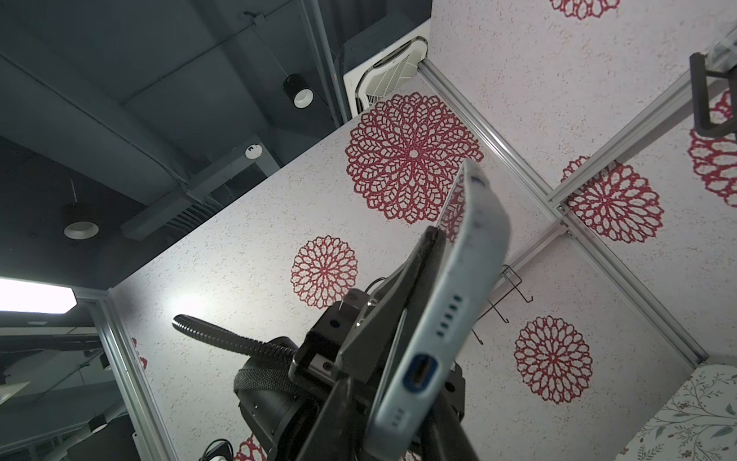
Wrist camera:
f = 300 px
(1) What's the camera's distance to the spot at pixel [147, 324] (millimetres)?
Solution: Approx. 786 mm
(2) If I'm looking through this camera, how far away is the spot at pixel [73, 206] (millimetres)?
Solution: Approx. 1988 mm
(3) Tell me how far into the scene the spot at pixel [480, 98] sits, measured from the camera. (in millimetres)
Solution: Approx. 779 mm
(4) Judging by depth only, is the spot at pixel [613, 358] nearer to the viewer than the spot at pixel [202, 254]? (yes/no)
Solution: Yes
(5) Ranking the spot at pixel [490, 5] and the spot at pixel [478, 270] by distance from the camera, which comes out farther?
Solution: The spot at pixel [490, 5]
